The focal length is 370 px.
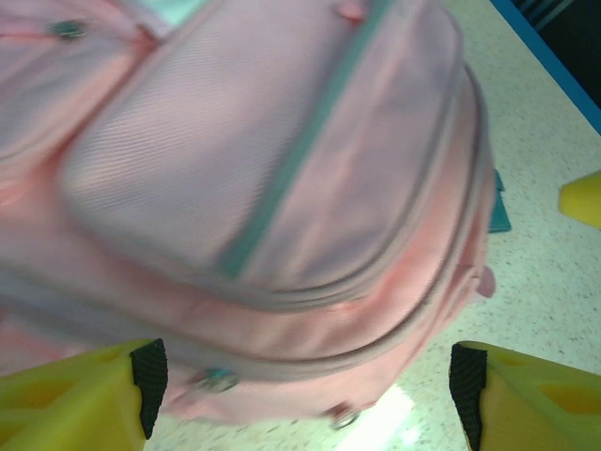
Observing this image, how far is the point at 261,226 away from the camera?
6.11 inches

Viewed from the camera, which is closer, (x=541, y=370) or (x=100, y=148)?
(x=541, y=370)

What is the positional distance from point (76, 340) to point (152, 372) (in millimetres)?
73

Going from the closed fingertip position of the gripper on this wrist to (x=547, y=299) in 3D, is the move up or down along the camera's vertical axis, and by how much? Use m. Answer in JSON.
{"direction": "down", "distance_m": 0.039}

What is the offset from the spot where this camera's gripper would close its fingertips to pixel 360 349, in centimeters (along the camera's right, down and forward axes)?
(2.5, 2.0, 6.8)

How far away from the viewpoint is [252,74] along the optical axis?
0.612 ft

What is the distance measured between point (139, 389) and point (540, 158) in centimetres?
48.7

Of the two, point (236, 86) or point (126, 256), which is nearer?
point (126, 256)

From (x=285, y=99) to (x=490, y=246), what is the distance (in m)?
0.270

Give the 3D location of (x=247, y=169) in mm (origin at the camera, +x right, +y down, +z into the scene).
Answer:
(-24, -25, 166)

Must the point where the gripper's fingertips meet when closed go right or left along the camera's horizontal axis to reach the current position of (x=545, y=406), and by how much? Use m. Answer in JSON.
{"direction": "right", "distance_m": 0.039}

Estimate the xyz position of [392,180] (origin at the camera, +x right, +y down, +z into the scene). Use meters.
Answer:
(0.044, -0.021, 0.175)

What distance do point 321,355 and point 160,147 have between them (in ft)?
0.373

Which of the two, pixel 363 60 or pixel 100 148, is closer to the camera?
pixel 100 148

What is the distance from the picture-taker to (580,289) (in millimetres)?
378

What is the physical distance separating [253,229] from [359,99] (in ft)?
0.286

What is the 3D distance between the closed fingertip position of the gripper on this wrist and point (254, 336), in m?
0.061

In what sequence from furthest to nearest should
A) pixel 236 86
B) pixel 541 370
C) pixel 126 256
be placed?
1. pixel 236 86
2. pixel 126 256
3. pixel 541 370

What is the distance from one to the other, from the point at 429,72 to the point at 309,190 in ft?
0.341

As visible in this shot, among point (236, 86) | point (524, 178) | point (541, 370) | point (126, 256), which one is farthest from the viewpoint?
point (524, 178)

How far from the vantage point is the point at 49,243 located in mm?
145

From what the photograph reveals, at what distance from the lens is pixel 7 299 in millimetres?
137

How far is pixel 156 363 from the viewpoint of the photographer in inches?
3.53

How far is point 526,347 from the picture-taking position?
0.330 meters

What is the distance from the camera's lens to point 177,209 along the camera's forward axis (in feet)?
0.499

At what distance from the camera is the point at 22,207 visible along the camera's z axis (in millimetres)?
151

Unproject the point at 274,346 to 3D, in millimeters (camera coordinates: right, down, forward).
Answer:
(-11, 50, 151)
